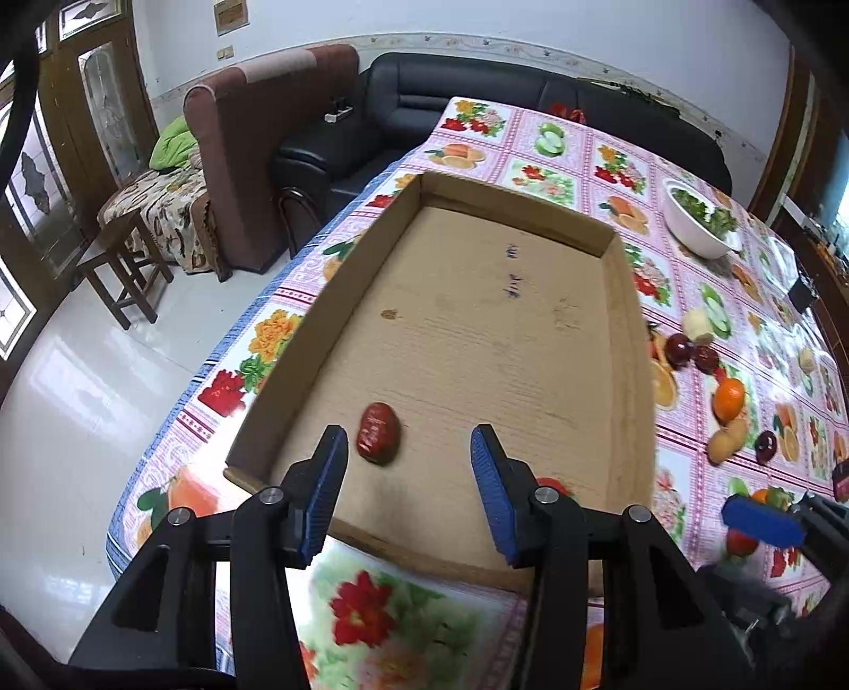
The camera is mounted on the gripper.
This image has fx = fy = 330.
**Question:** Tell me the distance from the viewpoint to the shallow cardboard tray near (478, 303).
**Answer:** 23.5 centimetres

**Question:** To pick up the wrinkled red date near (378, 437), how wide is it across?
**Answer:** 2.2 centimetres

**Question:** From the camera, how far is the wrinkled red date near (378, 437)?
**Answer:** 15.9 centimetres

